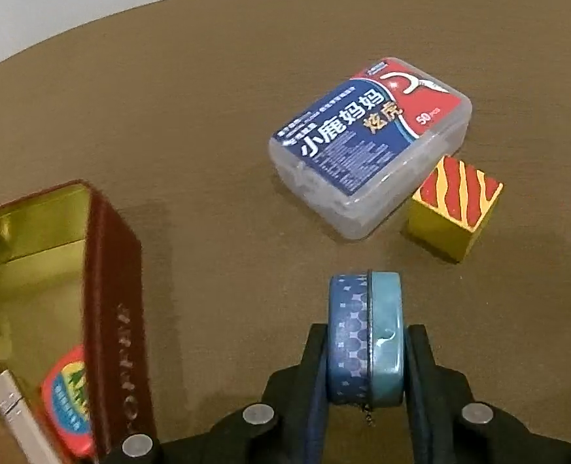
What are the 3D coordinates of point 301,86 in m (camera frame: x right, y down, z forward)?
(0.008, -0.092, 0.247)

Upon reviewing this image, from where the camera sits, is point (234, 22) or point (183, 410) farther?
point (234, 22)

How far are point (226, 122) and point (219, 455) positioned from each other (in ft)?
0.679

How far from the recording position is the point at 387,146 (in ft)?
0.554

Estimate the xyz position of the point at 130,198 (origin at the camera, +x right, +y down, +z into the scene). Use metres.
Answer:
(-0.094, -0.020, 0.229)

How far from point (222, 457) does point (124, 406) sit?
95 mm

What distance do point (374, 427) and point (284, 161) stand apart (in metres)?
0.122

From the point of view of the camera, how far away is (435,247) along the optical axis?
0.178 m

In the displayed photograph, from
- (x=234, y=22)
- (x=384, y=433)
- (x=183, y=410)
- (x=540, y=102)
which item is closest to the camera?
(x=384, y=433)

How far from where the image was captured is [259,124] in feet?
0.776

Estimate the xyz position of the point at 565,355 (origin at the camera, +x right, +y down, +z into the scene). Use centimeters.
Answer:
(12.0, 5.5, 14.0)

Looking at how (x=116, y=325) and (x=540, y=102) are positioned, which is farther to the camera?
(x=540, y=102)

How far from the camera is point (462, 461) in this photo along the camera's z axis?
0.064m

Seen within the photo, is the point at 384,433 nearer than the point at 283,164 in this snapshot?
Yes

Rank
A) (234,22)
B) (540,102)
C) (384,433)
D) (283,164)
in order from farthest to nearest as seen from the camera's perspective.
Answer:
(234,22)
(540,102)
(283,164)
(384,433)

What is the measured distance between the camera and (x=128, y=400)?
0.148 meters

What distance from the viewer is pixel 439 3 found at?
0.910 feet

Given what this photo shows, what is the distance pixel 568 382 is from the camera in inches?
5.29

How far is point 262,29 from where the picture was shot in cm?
29.1

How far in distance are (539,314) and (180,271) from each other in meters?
0.172

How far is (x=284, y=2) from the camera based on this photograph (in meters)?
0.308

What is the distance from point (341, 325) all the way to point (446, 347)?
0.245ft

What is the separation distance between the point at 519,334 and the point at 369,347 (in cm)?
9.4
